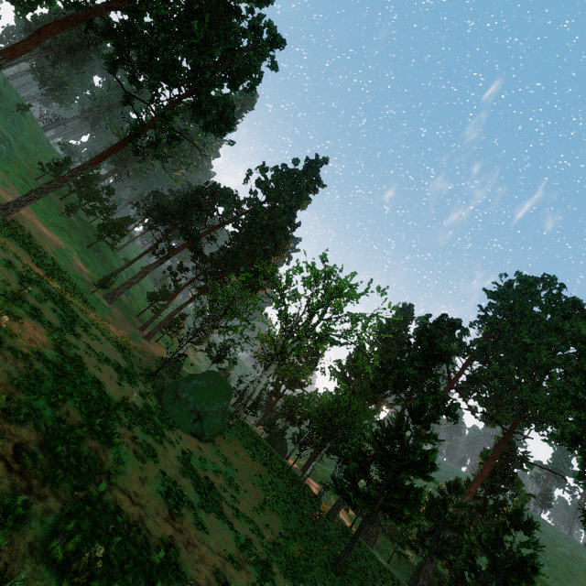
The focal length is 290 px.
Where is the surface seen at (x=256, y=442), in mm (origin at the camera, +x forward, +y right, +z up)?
(30062, -3711, -15360)

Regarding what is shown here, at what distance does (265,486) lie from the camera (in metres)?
23.9

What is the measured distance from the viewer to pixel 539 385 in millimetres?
42062

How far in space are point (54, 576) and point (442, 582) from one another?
44949mm

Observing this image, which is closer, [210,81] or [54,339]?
[54,339]

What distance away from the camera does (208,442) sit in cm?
2431

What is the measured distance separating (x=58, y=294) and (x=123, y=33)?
2327cm

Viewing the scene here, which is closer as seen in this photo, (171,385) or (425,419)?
(425,419)

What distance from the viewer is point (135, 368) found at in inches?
1064

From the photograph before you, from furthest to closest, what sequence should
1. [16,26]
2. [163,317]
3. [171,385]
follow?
[16,26] → [163,317] → [171,385]

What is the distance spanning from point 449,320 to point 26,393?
1379 inches

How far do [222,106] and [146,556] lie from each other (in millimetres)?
33991

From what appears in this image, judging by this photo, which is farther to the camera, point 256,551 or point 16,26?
point 16,26

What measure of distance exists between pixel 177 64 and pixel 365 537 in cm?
5731

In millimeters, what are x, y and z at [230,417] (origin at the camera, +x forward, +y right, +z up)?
(30156, -6455, -12864)

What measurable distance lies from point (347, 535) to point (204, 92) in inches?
1759

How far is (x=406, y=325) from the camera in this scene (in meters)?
64.4

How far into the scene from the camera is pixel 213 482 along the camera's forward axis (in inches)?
752

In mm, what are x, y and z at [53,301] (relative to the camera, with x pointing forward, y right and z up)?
(20172, -16484, -599)

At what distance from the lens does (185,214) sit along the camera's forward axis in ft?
141

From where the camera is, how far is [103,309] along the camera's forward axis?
119 ft

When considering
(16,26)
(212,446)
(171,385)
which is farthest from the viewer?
(16,26)

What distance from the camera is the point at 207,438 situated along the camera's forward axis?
24.0 m
